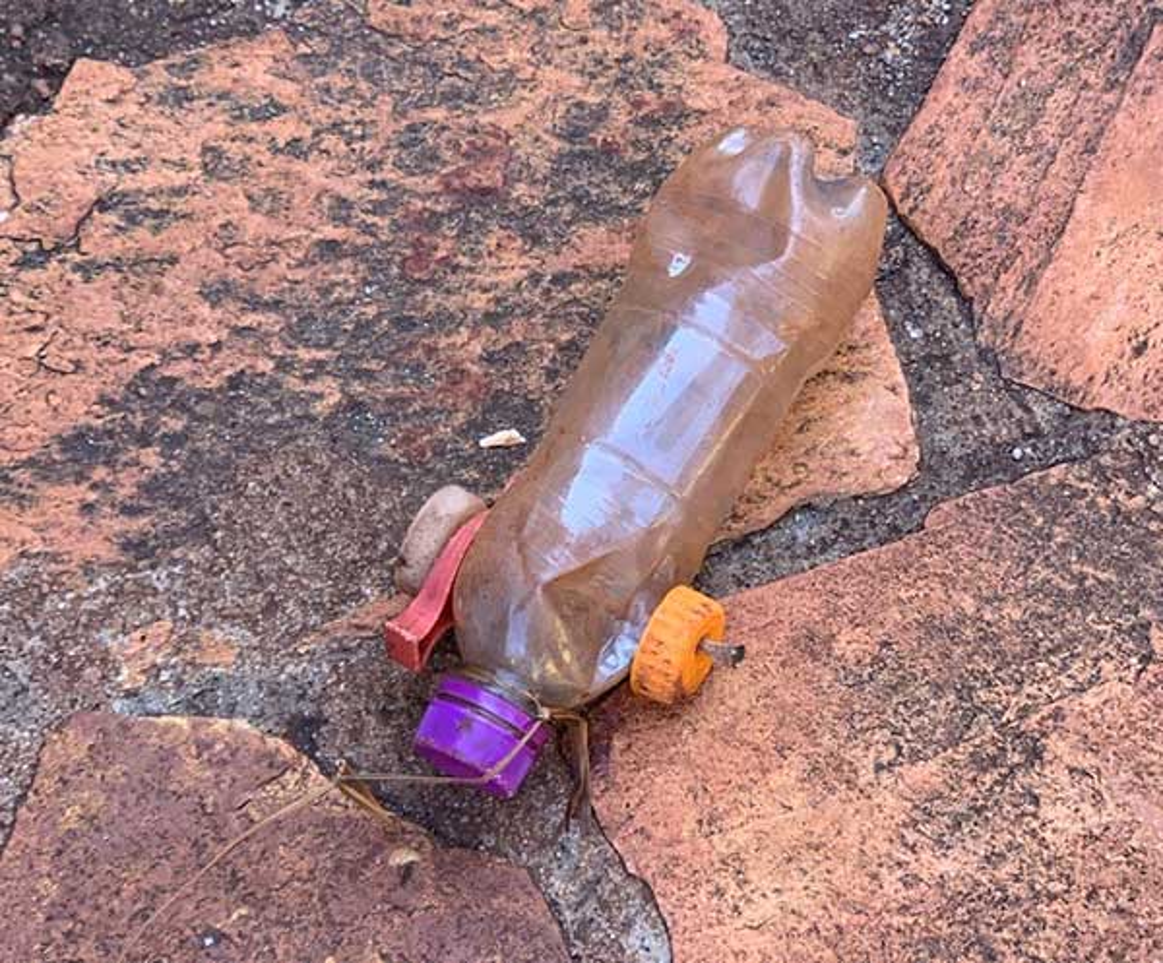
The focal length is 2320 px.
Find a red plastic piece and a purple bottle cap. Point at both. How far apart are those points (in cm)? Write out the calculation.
Red plastic piece: pixel (431, 603), depth: about 60.4 cm
Purple bottle cap: pixel (477, 735), depth: about 57.9 cm
Difference in the image plane: about 3.4 cm
Depth difference = 60.4 - 57.9 = 2.5 cm
Distance = sqrt(difference in the image plane^2 + depth difference^2) = sqrt(3.4^2 + 2.5^2) = 4.2 cm
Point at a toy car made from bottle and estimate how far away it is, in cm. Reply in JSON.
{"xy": [636, 460], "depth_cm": 64.9}
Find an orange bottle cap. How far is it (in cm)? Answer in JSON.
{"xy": [677, 646], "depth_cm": 59.0}
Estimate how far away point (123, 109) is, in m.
0.70
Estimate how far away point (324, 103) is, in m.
0.72
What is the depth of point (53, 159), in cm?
68.7
